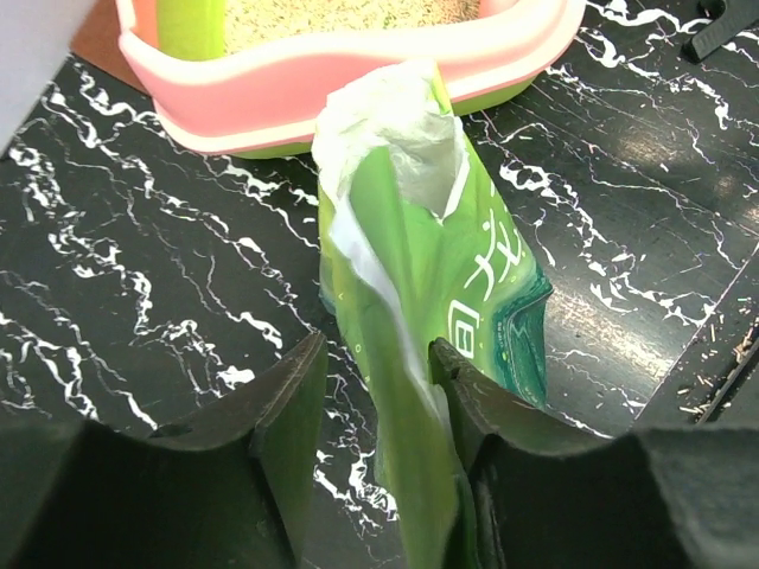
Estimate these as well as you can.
Does the litter box seen at column 249, row 103 lie closer than 60 centimetres to the tips of the claw? (Y/N) Y
